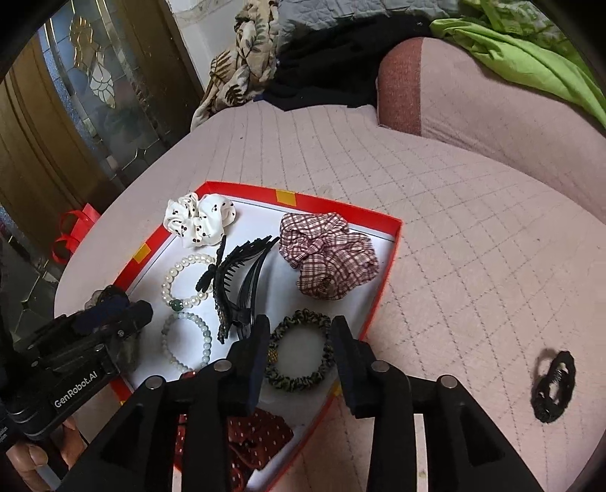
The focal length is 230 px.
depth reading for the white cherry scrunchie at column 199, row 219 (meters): 0.225
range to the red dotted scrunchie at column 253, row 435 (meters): 0.110
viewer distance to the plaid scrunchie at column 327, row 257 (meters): 0.174
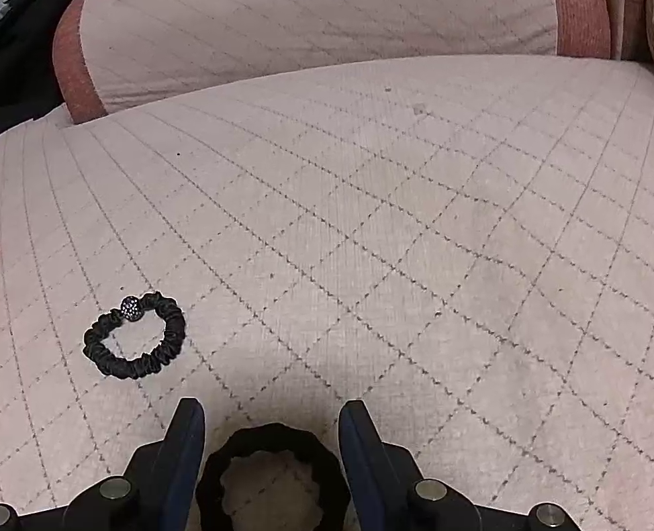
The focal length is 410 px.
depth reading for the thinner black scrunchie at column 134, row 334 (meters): 0.202
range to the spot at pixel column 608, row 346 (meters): 0.152
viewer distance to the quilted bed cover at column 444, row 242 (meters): 0.211
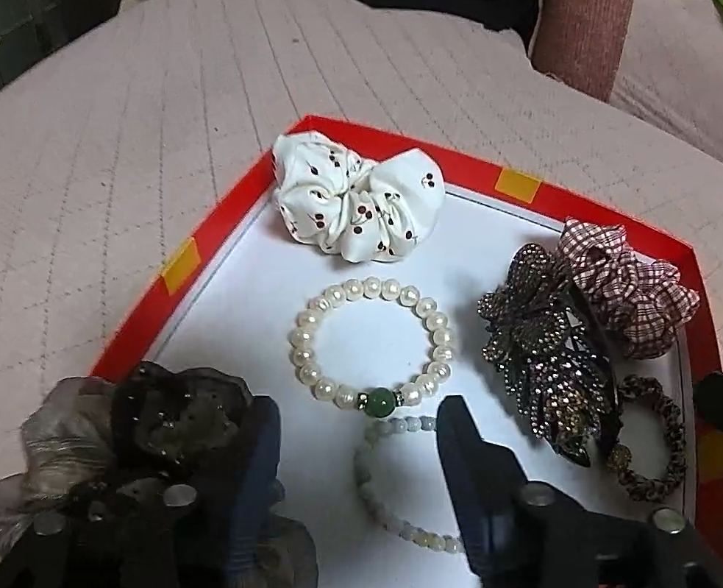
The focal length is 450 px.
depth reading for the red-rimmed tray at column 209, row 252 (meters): 0.207
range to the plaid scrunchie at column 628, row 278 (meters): 0.198
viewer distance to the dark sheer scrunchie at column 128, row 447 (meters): 0.109
